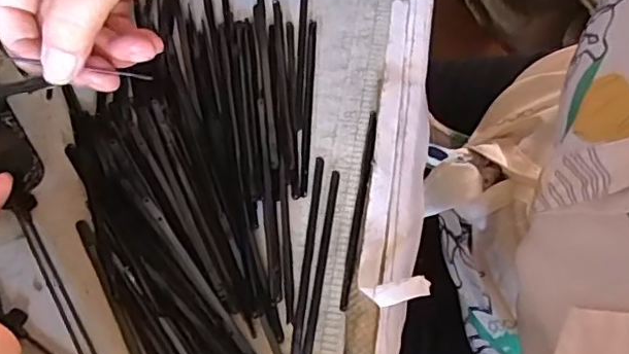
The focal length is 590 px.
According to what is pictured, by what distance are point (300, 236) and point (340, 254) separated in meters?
0.02

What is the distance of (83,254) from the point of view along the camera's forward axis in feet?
0.90

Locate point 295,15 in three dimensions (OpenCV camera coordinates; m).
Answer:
(-0.010, -0.087, 0.318)

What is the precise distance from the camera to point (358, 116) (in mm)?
298

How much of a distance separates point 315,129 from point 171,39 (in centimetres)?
9.4

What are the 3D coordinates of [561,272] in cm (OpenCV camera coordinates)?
(10.2, 4.0, 24.5)

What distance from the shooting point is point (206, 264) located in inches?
10.34

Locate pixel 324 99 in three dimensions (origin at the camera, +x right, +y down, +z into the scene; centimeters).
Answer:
(0.5, -4.0, 30.2)

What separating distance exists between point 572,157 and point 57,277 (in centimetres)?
24.2

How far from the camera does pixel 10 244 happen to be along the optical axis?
10.93 inches

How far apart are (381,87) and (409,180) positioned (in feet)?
0.17

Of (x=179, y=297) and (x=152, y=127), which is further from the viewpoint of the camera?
(x=152, y=127)

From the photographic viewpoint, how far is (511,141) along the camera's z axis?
0.41m

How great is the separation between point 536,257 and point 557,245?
1.4 cm

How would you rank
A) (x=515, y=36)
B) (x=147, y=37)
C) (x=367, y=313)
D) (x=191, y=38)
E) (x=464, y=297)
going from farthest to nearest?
1. (x=515, y=36)
2. (x=464, y=297)
3. (x=191, y=38)
4. (x=147, y=37)
5. (x=367, y=313)

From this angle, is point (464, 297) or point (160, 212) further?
point (464, 297)

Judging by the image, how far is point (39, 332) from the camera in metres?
0.26

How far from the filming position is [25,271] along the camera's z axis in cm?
27.4

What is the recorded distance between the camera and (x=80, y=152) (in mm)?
291

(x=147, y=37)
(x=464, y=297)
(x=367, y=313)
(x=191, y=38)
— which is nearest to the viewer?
(x=367, y=313)

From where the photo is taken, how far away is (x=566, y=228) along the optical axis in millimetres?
251

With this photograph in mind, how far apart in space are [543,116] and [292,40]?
0.588 ft

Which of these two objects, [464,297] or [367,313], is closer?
[367,313]
